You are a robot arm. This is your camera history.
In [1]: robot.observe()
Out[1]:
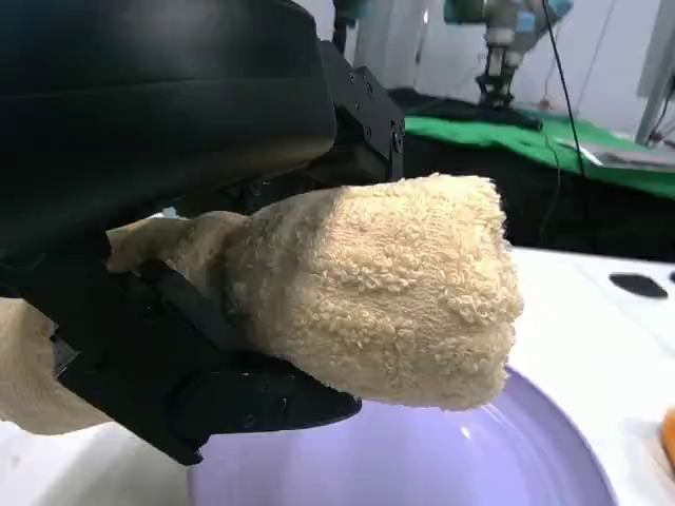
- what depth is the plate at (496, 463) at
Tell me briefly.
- It's 22.2cm away.
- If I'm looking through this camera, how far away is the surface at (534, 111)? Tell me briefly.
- The depth is 130.6cm.
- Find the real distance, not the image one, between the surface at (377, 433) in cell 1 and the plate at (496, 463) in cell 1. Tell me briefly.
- About 6.5cm apart.
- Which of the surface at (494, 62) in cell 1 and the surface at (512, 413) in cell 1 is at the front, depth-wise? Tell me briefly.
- That would be the surface at (512, 413) in cell 1.
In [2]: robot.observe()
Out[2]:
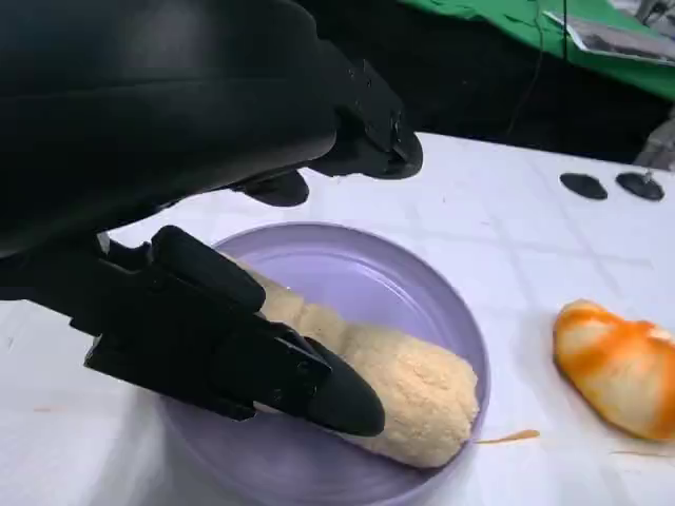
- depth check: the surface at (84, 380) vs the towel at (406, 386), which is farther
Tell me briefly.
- The more distant is the surface at (84, 380).
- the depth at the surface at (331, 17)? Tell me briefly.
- Around 66.1cm.
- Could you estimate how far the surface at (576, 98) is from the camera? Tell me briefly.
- Somewhere near 74.6cm.
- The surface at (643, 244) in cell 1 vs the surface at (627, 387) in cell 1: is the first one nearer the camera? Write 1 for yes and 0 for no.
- 0
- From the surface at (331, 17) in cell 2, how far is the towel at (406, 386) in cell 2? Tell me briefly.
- Looks like 64.8cm.
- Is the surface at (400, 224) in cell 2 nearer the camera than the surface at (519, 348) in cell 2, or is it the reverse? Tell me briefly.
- The closer one is the surface at (519, 348) in cell 2.
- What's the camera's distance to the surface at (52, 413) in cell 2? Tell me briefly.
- That's 21.2cm.
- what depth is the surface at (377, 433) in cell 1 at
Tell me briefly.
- About 23.5cm.
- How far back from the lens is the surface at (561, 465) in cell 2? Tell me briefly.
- 23.4cm from the camera.
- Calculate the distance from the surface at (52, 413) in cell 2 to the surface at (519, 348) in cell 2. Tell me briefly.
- ~28.9cm
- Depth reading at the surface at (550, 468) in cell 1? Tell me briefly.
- It's roughly 21.1cm from the lens.
